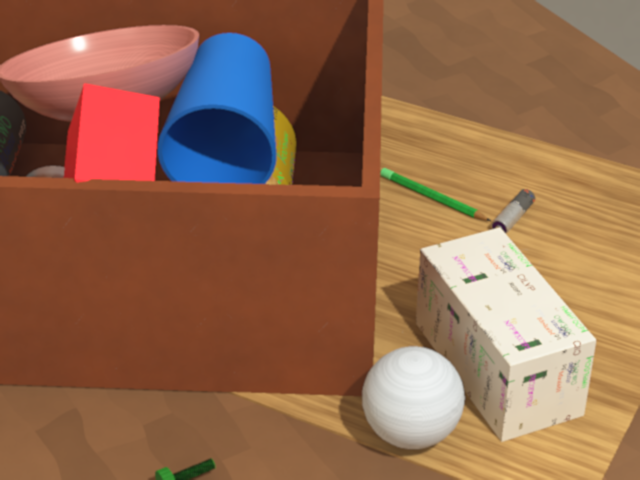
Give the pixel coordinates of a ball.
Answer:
(413,397)

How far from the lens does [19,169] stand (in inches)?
48.07

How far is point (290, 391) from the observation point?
101.7cm

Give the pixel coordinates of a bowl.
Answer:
[97,60]

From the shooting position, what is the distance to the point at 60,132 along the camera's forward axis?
1.24 metres

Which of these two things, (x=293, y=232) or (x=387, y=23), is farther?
(x=387, y=23)

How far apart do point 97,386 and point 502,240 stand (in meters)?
0.30

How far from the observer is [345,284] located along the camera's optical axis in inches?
37.62

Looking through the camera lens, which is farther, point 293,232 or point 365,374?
point 365,374

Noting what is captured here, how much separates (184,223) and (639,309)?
0.36 metres

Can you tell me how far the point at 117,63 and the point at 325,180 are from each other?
0.643 feet

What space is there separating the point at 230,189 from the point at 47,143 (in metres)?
0.38

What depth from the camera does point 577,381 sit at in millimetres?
978

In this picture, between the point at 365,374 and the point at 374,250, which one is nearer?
the point at 374,250

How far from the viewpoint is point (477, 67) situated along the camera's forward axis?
136.1 cm

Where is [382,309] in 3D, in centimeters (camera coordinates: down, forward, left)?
(5.1, 108.9, -4.6)

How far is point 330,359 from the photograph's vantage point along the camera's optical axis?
1.00 metres

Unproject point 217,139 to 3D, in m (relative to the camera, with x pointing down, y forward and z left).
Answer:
(-0.074, 1.091, 0.076)

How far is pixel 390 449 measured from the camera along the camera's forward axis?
0.98m
